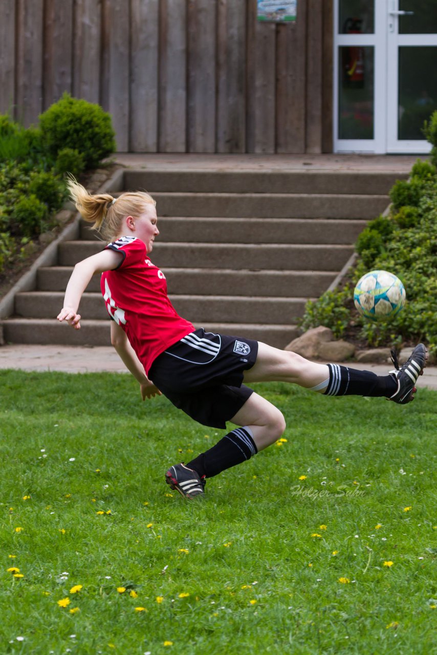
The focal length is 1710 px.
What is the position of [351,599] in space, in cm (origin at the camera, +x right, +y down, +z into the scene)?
(47, 95, 600)

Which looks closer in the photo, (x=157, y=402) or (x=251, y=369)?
(x=251, y=369)

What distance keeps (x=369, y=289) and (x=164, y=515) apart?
358 centimetres

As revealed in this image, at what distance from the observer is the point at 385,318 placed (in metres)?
11.4

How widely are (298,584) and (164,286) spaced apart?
2.65m

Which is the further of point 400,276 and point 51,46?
point 51,46

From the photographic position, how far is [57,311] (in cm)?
1895

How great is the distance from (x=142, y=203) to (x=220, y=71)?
17.2 m

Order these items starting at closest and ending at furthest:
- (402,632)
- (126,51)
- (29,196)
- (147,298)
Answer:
(402,632), (147,298), (29,196), (126,51)

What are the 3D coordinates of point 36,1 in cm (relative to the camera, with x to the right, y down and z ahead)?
(-280, -501, 2633)

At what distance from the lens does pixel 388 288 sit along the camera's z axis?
11.1 metres

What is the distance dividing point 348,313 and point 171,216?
459 cm

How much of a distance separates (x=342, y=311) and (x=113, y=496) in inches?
317

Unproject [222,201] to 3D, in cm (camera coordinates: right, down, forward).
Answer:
(5, -151, 2066)

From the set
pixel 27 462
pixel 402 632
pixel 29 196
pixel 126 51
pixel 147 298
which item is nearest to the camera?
pixel 402 632

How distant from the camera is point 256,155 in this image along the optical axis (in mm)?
25312

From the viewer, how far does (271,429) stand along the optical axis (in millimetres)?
8687

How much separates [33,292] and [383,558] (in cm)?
1300

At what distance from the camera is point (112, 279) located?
333 inches

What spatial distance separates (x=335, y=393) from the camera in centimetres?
865

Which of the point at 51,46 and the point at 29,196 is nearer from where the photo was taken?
the point at 29,196

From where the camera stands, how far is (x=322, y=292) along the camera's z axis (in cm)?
1830

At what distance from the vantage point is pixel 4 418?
12.2m
